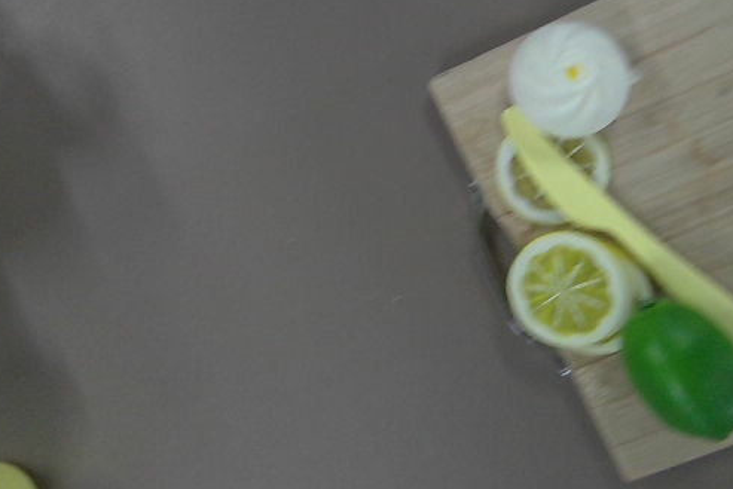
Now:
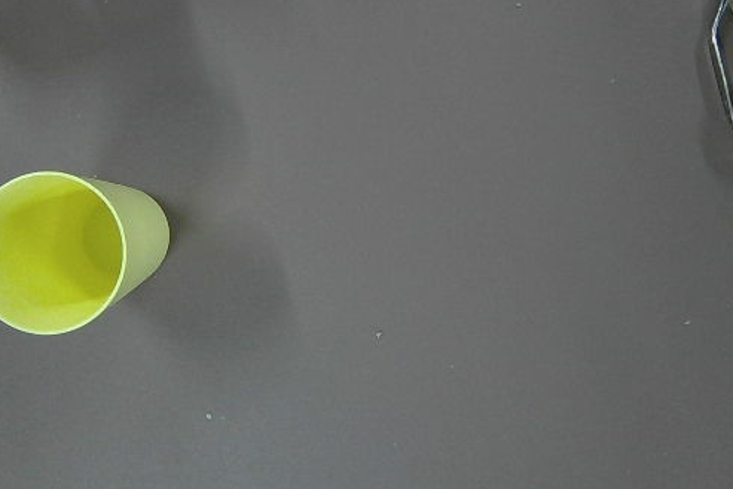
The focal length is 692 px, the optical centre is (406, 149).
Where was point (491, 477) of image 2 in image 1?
out of view
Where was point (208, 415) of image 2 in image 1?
out of view
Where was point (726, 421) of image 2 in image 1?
out of view
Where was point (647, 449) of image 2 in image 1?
out of view
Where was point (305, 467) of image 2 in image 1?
out of view
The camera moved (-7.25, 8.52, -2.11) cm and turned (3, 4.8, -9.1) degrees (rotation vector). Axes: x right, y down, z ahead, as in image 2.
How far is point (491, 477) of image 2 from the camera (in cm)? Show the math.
In image 1: out of view, so can't triangulate
Depth ≈ 39.0 cm
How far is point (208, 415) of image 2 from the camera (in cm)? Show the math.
In image 1: out of view, so can't triangulate
Depth ≈ 39.7 cm
